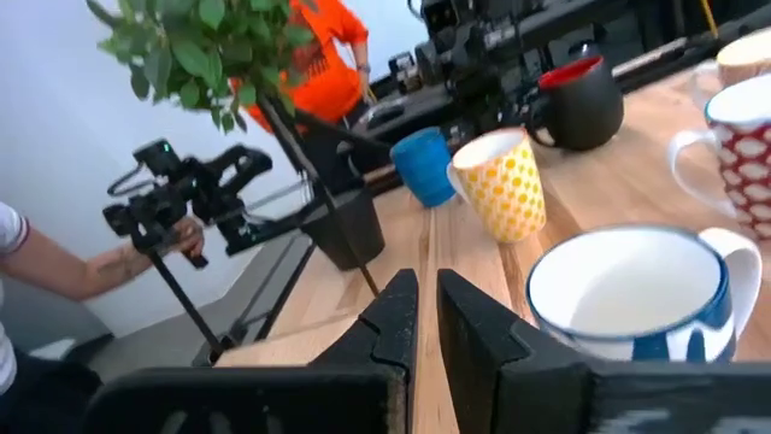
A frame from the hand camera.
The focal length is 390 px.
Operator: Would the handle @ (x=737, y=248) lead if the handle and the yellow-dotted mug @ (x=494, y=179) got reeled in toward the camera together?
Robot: Yes
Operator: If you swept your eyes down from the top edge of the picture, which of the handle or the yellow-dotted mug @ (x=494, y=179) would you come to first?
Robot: The yellow-dotted mug
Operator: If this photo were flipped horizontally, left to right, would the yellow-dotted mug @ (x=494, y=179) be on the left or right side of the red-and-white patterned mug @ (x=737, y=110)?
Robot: Right
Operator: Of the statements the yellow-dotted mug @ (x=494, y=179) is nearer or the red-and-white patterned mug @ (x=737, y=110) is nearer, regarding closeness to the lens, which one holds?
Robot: The red-and-white patterned mug is nearer
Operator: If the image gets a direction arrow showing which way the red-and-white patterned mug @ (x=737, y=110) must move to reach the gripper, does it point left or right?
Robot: Left
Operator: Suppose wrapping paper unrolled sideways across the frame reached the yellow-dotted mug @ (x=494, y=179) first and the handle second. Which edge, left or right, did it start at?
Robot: Left
